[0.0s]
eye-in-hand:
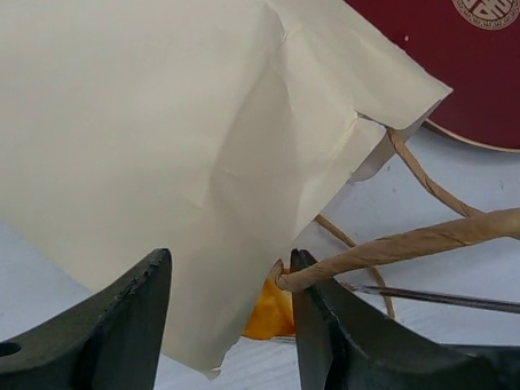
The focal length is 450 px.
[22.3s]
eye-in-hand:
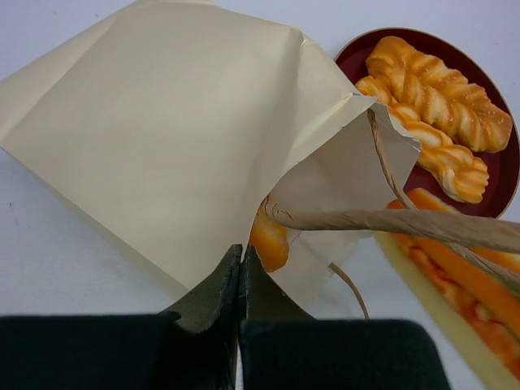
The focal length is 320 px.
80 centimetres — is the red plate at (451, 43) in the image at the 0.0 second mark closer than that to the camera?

Yes

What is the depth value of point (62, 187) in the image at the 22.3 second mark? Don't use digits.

Twenty-three centimetres

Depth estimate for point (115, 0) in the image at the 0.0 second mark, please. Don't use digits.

Nineteen centimetres

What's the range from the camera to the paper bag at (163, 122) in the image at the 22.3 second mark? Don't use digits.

Twenty-three centimetres

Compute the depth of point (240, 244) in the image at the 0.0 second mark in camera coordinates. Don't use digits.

Nineteen centimetres

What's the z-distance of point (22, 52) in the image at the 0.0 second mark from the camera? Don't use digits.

Twenty centimetres

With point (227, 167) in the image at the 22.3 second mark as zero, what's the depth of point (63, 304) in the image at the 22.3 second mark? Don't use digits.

Eight centimetres

